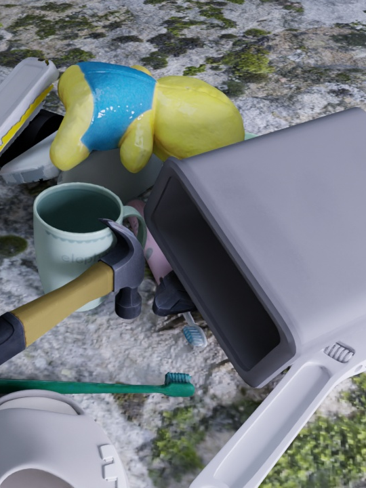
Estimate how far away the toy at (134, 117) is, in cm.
64.6
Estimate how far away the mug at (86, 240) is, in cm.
59.3
